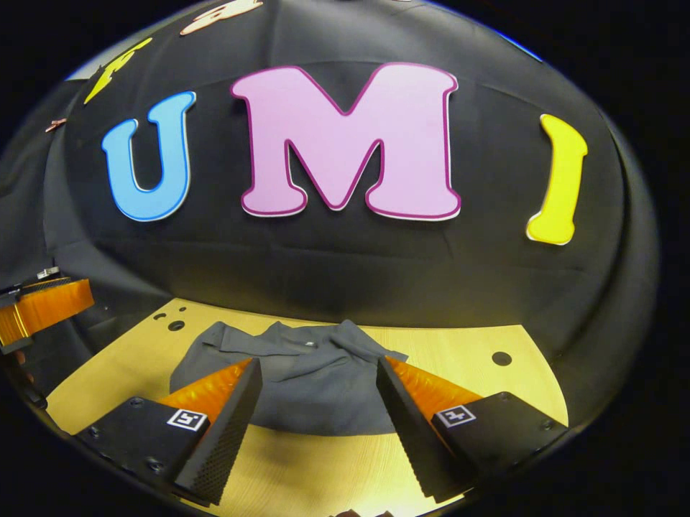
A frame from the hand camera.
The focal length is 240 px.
### need distance the table at [462, 352] to the surface at [289, 140]
I need it in mm.
578 mm

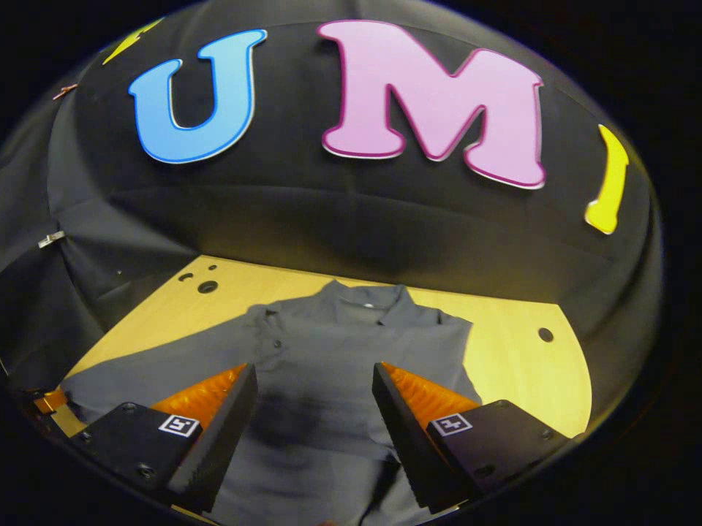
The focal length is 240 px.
### need distance the plain dark grey garment at [323, 365] to the surface at [202, 413]
I need it in mm.
279 mm

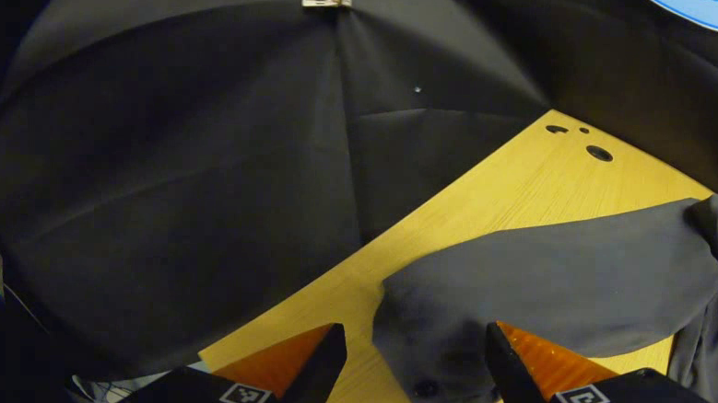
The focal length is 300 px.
### need distance the wooden table at [512, 191] to the sleeve at [556, 289]
I need it in mm.
162 mm

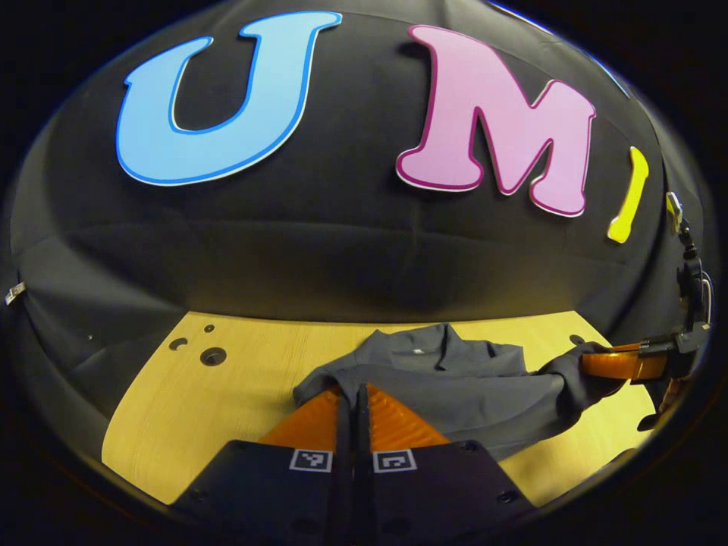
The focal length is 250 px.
### need distance the surface at [478, 172] to the yellow wooden table at [211, 401]
I need it in mm.
526 mm

